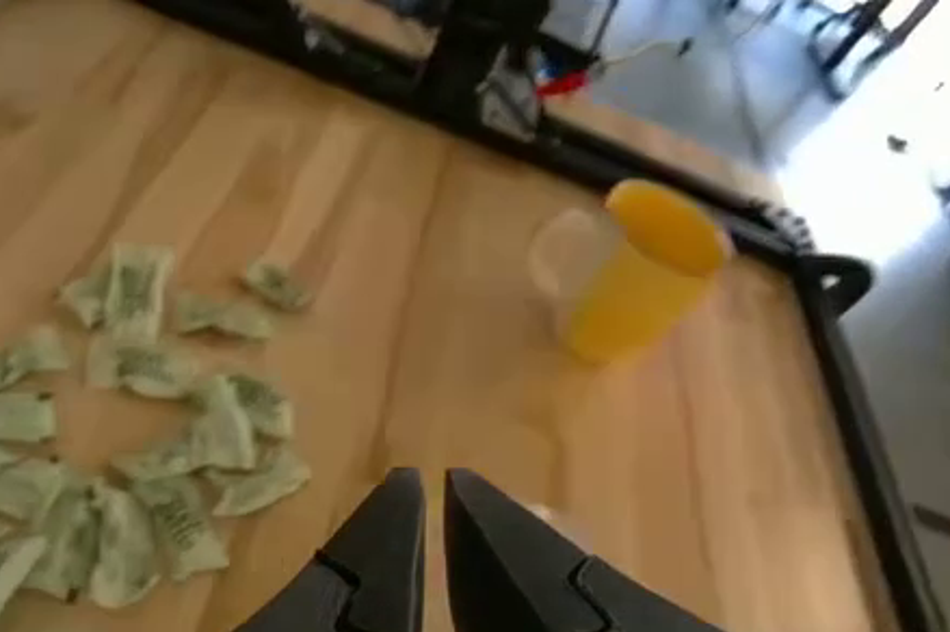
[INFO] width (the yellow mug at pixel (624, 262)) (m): 0.11
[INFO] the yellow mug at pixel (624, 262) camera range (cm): 42
